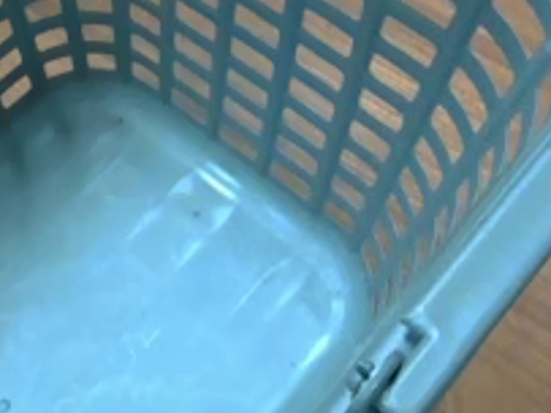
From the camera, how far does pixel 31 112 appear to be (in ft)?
1.622

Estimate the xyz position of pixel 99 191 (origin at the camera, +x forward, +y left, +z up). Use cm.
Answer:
(48.4, 9.9, 0.9)

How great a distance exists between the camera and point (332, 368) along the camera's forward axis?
17.84 inches

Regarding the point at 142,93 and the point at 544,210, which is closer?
the point at 544,210

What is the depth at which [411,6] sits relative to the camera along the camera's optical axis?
325 millimetres

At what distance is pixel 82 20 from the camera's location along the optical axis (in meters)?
0.470

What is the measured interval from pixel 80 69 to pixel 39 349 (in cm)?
16.2

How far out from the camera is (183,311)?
46.1cm

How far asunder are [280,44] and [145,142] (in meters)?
0.135

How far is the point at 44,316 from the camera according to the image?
0.452 m

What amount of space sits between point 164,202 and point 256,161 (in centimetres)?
5.6

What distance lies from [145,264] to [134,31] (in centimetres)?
12.6

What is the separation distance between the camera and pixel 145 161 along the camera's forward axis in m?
0.495

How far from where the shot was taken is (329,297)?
18.52 inches

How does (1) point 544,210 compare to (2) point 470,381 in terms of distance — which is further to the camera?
(2) point 470,381

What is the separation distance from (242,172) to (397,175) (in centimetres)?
11.5

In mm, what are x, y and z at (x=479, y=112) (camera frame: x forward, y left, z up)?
(337, -75, 35)

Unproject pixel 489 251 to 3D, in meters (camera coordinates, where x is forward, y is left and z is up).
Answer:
(0.200, -0.046, -0.010)

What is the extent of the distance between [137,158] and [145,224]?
0.040 m

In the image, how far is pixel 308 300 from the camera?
18.50 inches
